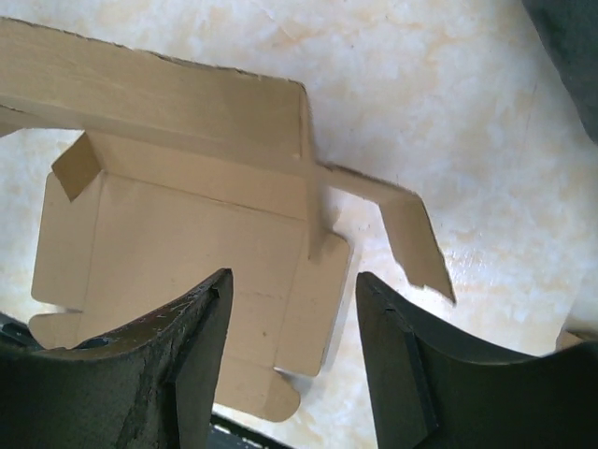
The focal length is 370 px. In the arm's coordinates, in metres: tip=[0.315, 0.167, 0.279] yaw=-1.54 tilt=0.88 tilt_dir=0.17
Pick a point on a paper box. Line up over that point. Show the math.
Paper box: pixel (192, 177)
Where the gripper would land: (333, 245)
Offset right in the image ≈ -0.162 m
Offset up in the image ≈ 0.077 m
Image right, in the arm's axes = (cos(yaw), sin(yaw)) = (cos(-1.54), sin(-1.54)) = (0.031, -1.000)
Image up, in the arm's axes = (-sin(yaw), cos(yaw)) = (1.000, 0.031)
Move = offset right · image right + offset up · image up = -0.162 · (0.031, -1.000) + 0.077 · (1.000, 0.031) = (0.072, 0.164) m
New position = tip + move = (0.315, 0.167) + (0.072, 0.164) = (0.387, 0.331) m
Length of the move = √(0.072² + 0.164²) = 0.179 m
Lined up before moving (within 0.02 m)? 0.179 ≥ 0.02, so no
